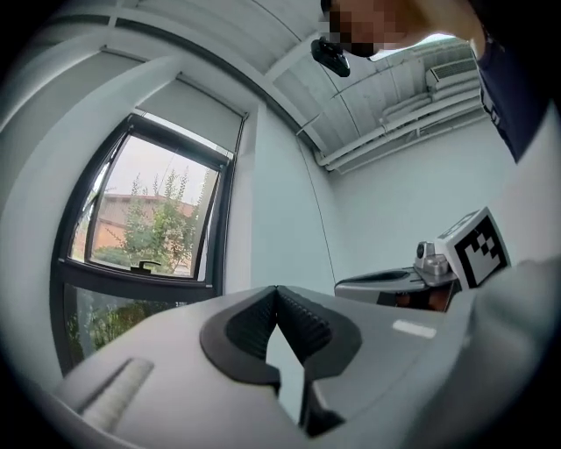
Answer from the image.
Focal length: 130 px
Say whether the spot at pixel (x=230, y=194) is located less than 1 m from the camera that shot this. yes
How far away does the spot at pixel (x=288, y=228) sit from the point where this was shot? The camera is 71.4 cm from the spot at pixel (x=288, y=228).
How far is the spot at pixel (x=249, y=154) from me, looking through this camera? Roughly 74.0 cm.
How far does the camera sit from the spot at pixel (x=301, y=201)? The camera is 93.3 cm from the spot at pixel (x=301, y=201).
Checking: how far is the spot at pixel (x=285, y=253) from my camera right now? I'd say 62.7 cm.
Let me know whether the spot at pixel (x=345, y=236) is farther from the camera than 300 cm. no
